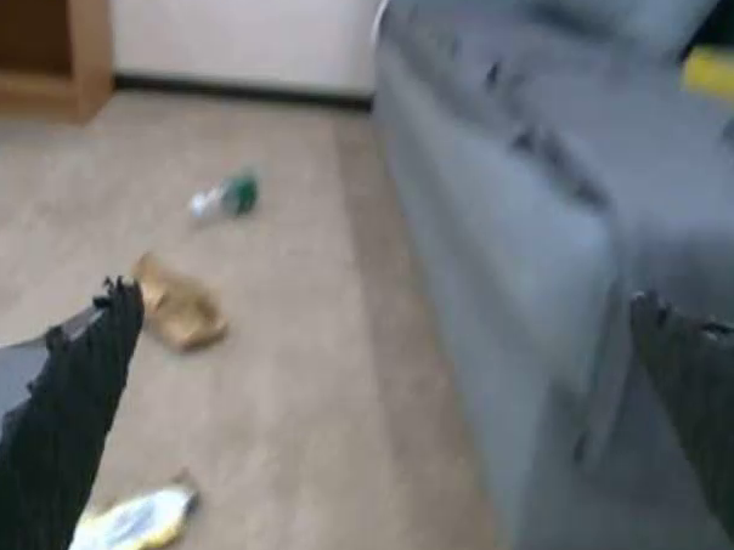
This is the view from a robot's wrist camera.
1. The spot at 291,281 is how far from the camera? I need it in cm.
Close to 104 cm.
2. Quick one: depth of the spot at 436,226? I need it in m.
Roughly 0.91 m from the viewpoint.
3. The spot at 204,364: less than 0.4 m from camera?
No
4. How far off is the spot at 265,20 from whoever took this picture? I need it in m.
Estimated at 1.83 m.
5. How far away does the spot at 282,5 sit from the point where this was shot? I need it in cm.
182 cm from the camera.
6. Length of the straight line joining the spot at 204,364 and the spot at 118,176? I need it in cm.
About 63 cm.
